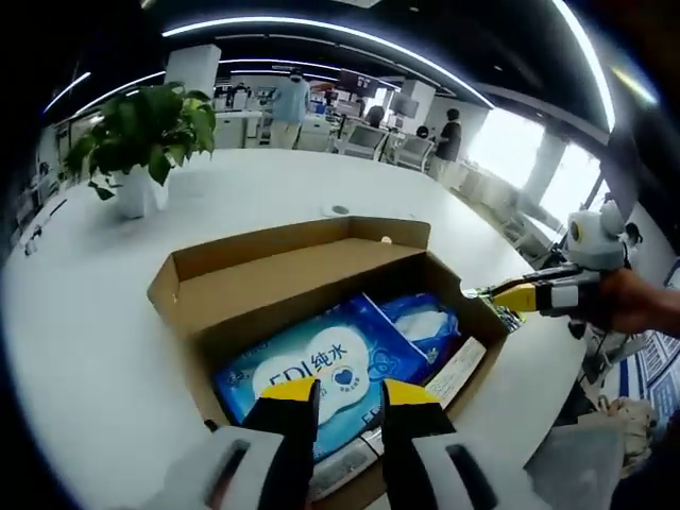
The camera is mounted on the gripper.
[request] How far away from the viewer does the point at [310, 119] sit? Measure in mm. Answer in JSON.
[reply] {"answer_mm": 2271}
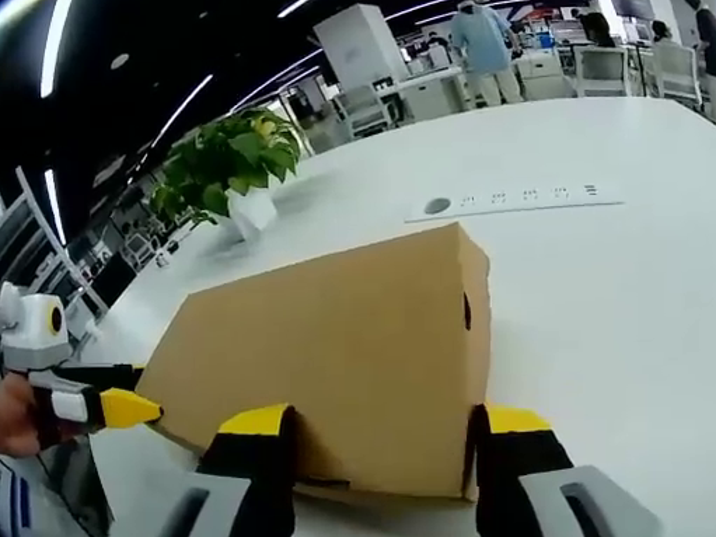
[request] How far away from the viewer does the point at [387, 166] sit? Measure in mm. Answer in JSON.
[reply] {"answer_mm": 616}
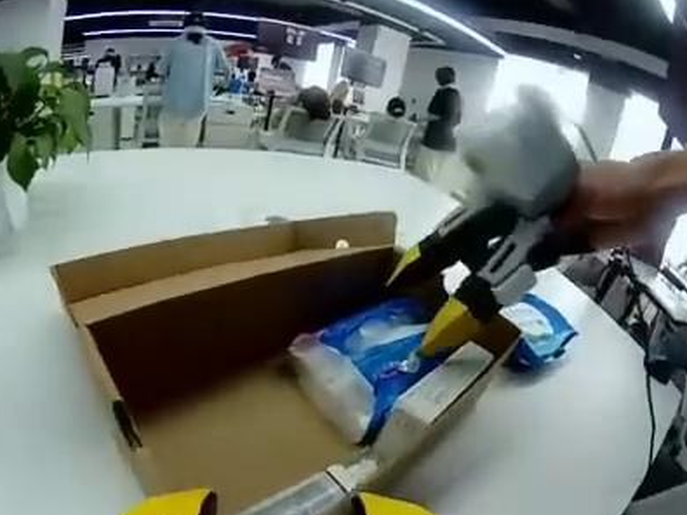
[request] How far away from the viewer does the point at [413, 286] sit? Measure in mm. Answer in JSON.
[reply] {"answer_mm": 344}
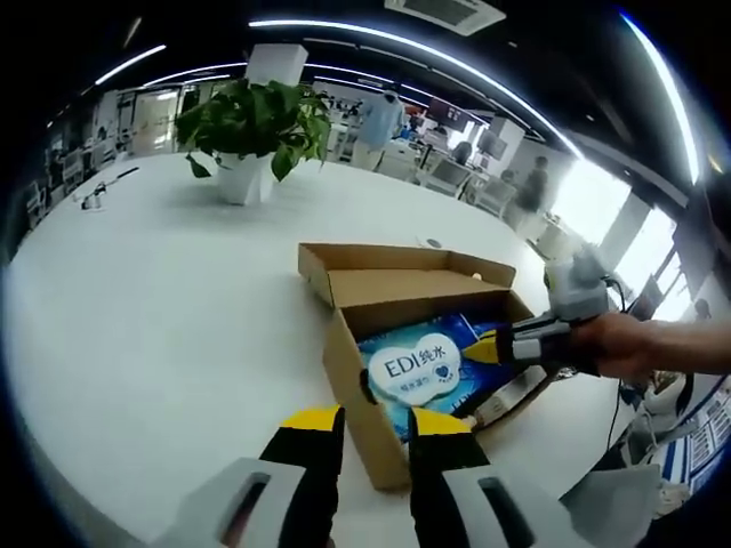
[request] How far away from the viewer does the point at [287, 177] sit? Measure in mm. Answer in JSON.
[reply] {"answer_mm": 649}
